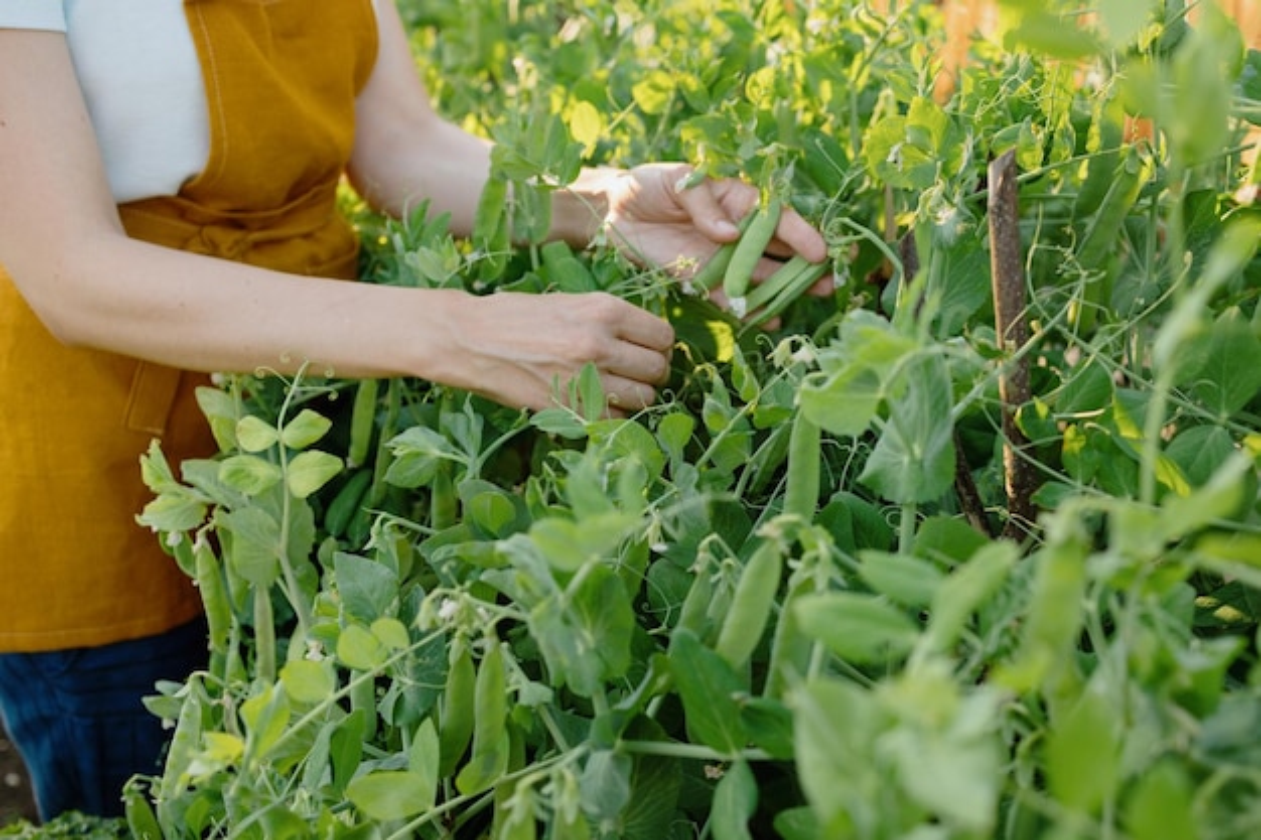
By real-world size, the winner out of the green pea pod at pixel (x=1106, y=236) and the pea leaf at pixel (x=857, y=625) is the green pea pod.
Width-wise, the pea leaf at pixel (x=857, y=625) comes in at 2.6 cm.
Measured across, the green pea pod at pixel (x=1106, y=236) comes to 1.7 cm.
